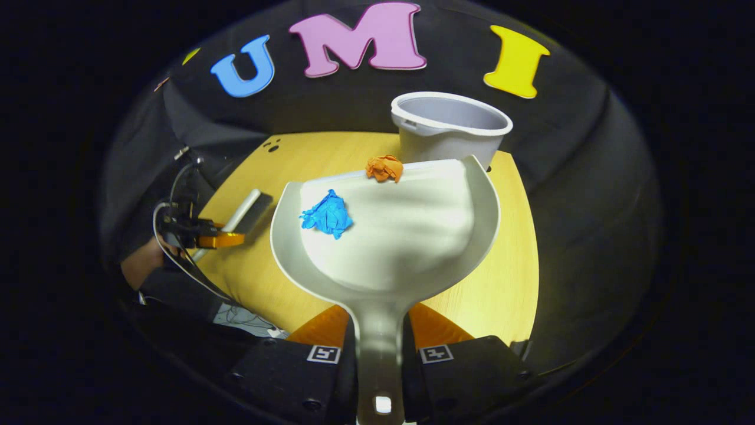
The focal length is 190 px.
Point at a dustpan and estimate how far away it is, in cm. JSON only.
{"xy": [407, 236], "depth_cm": 15.0}
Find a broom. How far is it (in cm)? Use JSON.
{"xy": [245, 214], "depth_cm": 25.5}
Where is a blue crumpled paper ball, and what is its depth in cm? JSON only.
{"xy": [326, 215], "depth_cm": 16.7}
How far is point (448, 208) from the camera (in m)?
0.152
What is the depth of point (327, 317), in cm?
9.8
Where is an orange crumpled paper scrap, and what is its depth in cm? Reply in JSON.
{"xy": [384, 167], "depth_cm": 16.8}
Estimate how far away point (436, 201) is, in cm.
15.6
